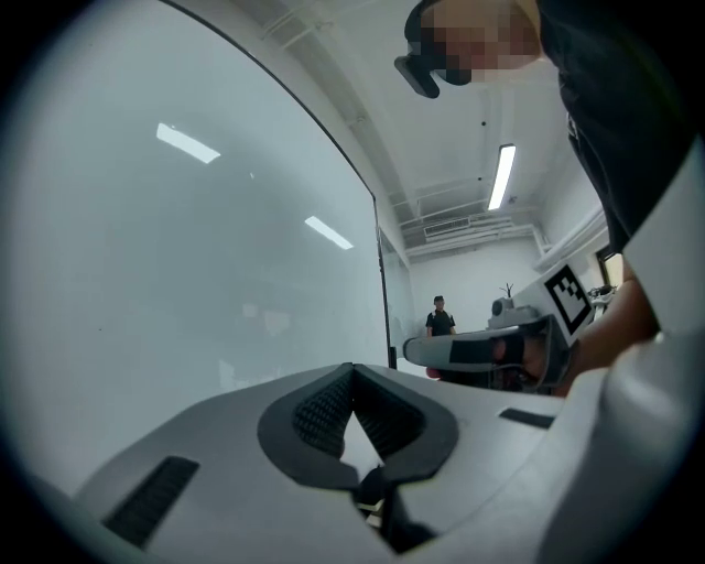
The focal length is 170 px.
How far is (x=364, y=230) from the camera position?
477mm

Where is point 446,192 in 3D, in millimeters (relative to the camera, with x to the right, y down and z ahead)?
(1758, -1686, 2647)

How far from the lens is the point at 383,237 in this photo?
7.116 feet

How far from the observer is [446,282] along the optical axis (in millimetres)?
3352

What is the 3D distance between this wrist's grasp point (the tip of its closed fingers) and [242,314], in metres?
0.13

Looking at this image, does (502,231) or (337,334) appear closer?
(337,334)

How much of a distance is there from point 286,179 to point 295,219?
0.242ft

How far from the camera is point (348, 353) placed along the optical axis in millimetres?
310

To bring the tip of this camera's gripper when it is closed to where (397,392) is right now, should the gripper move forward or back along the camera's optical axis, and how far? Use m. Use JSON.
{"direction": "back", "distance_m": 0.037}

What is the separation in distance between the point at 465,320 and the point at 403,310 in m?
1.63

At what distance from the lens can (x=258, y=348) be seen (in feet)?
0.53

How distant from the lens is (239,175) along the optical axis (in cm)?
16.3

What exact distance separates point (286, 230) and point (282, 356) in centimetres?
17.2

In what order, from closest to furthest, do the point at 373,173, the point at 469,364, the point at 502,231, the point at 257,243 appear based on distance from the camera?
the point at 469,364 → the point at 257,243 → the point at 373,173 → the point at 502,231

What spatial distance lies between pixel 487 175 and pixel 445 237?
1426 mm

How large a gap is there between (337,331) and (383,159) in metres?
2.73

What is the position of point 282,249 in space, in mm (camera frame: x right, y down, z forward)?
(-96, -45, 216)

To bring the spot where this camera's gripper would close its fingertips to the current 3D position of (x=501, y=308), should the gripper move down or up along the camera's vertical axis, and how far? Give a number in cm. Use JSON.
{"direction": "up", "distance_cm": 2.2}

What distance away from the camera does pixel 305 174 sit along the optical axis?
11.03 inches

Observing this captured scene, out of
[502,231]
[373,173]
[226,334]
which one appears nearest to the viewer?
[226,334]

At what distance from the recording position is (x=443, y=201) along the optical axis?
2860 millimetres

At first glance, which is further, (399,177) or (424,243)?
(424,243)

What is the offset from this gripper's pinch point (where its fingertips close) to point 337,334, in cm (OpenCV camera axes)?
(-3.5, 4.1, 18.2)

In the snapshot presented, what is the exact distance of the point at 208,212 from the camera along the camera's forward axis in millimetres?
132

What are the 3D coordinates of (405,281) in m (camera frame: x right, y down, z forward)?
(1.008, -0.013, 3.059)

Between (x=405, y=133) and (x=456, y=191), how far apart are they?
1.55 m

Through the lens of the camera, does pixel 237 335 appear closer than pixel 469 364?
No
